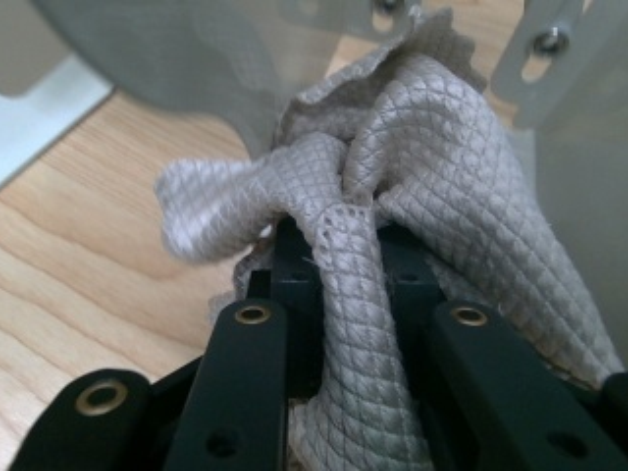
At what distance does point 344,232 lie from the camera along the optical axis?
0.265ft

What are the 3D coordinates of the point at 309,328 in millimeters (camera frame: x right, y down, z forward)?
(-1, 17, 79)

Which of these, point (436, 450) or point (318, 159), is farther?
point (318, 159)

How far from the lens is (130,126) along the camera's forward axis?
0.501 ft

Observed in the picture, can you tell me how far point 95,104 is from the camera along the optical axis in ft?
0.51

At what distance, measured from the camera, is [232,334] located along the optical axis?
0.07 metres

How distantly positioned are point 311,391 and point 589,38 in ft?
0.41

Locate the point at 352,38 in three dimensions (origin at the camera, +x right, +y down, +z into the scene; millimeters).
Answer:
(15, -80, 173)

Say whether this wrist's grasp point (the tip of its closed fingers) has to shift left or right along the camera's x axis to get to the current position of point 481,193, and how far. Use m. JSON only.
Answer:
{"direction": "right", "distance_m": 0.027}

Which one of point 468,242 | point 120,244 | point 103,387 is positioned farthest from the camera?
point 120,244

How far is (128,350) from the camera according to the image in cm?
12.0

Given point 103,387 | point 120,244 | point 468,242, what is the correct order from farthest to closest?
1. point 120,244
2. point 468,242
3. point 103,387

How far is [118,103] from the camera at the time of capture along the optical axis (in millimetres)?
157

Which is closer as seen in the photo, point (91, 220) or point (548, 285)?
point (548, 285)

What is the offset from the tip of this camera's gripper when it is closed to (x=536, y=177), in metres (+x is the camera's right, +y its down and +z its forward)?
(0.073, -0.027, 0.039)

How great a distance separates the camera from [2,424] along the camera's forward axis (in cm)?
11.0

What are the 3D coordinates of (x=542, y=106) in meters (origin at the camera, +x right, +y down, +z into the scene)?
(0.079, -0.045, 0.149)

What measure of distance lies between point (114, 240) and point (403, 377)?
3.99 inches

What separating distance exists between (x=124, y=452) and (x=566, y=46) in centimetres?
15.1

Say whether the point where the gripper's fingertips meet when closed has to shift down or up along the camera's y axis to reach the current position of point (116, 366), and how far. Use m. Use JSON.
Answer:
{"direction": "down", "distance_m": 0.030}

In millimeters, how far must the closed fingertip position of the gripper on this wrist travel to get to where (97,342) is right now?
72

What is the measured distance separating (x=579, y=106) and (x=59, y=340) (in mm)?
175

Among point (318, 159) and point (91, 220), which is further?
point (91, 220)

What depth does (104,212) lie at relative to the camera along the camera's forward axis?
13.8 cm

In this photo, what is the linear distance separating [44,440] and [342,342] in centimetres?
4.6

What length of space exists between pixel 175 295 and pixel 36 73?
0.362ft

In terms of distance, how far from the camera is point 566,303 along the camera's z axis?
7.8cm
